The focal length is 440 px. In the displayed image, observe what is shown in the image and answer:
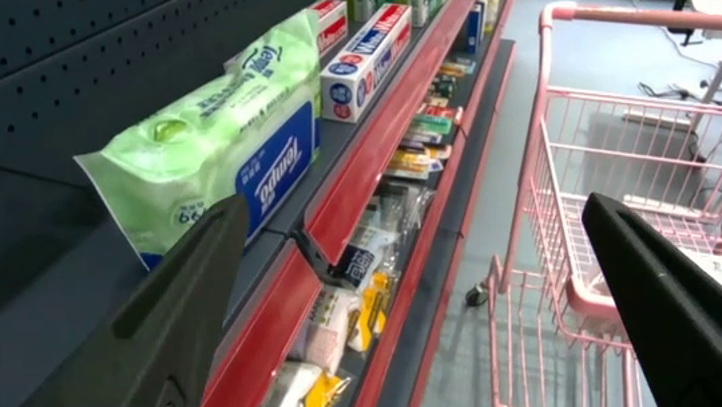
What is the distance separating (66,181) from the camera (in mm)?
379

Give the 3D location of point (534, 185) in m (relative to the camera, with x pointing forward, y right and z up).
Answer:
(0.799, 0.317, 0.032)

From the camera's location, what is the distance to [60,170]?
40.5 cm

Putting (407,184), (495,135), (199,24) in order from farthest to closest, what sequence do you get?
(495,135) > (407,184) > (199,24)

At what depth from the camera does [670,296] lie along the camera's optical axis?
3.38 inches

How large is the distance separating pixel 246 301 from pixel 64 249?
0.147 m

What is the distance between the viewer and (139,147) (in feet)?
0.724

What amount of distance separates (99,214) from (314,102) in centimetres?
18.2

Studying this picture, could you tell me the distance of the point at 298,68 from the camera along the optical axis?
0.303 m

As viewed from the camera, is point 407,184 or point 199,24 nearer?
point 199,24

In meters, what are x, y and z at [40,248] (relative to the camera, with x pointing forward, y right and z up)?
(0.324, -0.226, -0.032)

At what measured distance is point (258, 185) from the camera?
0.279 metres

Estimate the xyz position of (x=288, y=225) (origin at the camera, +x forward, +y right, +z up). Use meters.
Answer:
(0.319, -0.051, -0.016)

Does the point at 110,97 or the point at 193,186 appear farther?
the point at 110,97

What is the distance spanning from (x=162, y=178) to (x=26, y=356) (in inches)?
5.81

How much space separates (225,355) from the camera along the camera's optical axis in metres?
0.246

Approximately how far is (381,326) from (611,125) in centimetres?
175.2

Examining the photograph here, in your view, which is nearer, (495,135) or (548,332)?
(548,332)

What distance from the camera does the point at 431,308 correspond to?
118.9cm

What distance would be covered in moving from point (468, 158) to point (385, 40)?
1.229 m

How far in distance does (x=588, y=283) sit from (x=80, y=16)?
63.6 cm

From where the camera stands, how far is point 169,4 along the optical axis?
0.582 m

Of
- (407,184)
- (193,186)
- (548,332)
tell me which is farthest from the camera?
(548,332)
